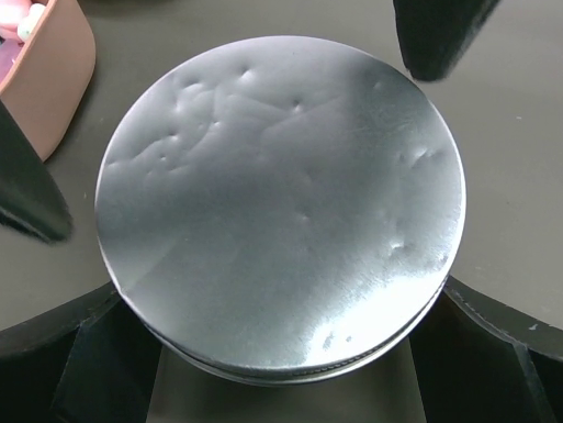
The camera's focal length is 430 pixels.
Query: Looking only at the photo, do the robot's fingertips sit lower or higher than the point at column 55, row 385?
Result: higher
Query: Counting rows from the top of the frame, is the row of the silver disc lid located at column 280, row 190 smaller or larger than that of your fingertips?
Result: smaller
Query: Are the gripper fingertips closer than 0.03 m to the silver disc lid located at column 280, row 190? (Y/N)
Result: N
